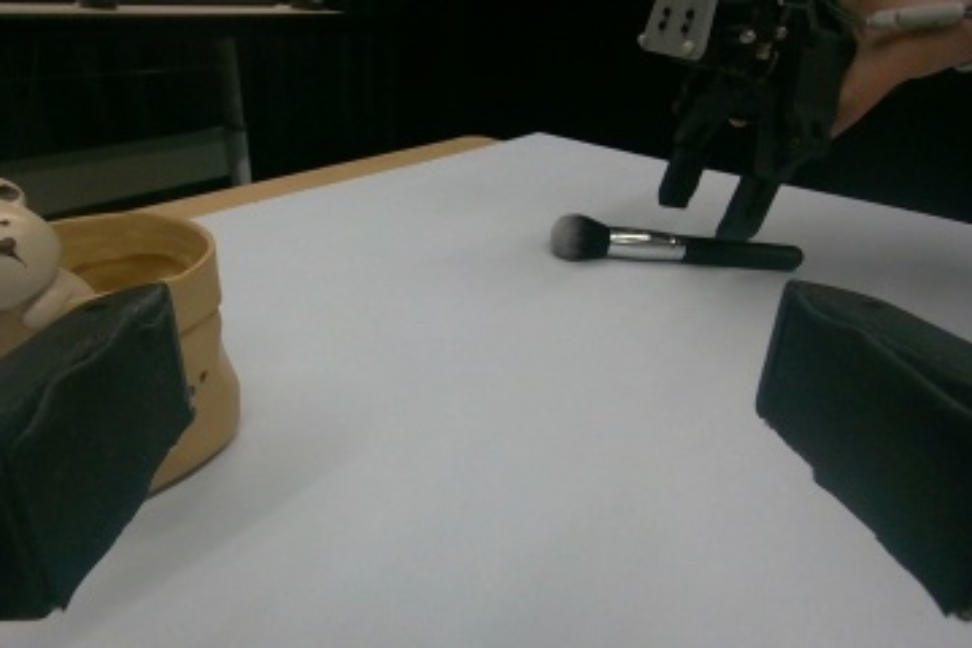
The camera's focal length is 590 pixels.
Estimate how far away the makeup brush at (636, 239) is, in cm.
39.8
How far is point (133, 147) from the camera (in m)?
1.711
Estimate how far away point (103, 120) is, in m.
1.745
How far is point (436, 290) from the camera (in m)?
0.344
